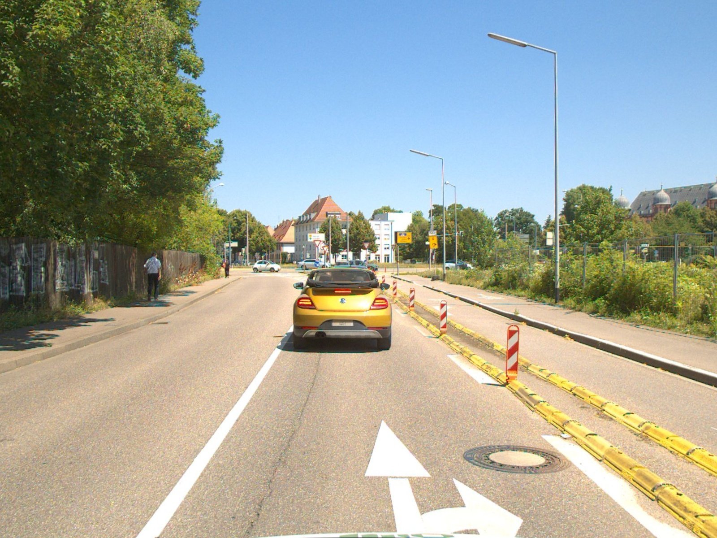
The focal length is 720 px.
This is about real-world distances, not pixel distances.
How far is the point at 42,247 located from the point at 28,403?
37.6 feet

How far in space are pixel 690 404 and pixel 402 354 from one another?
526 centimetres

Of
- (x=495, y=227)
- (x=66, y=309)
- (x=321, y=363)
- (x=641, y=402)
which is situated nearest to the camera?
(x=641, y=402)

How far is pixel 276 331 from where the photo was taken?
17.0m

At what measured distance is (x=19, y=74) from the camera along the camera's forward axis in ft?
32.7

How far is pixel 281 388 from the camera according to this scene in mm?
9181

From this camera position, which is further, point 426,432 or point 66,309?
point 66,309

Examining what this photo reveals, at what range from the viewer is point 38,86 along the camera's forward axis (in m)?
11.3

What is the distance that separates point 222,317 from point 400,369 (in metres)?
11.6

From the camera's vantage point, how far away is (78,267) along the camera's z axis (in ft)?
70.4

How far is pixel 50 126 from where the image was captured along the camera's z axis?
11.7 metres

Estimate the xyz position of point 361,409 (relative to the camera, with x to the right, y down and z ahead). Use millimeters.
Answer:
(33, 1460, 7891)

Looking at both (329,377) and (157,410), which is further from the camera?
(329,377)

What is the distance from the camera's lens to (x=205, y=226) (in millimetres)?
31599

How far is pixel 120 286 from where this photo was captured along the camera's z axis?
26.9 m

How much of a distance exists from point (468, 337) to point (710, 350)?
496 cm

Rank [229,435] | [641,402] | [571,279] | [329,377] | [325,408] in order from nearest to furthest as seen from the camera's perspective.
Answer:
1. [229,435]
2. [325,408]
3. [641,402]
4. [329,377]
5. [571,279]

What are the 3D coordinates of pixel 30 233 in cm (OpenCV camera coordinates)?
(-833, -86, 1839)

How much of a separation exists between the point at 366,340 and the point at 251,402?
406 centimetres

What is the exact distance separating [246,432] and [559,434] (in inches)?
117

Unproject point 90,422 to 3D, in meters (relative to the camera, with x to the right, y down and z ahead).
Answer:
(-2.73, 1.49, 7.38)

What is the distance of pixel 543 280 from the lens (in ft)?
92.8

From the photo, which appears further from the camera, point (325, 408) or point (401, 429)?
point (325, 408)
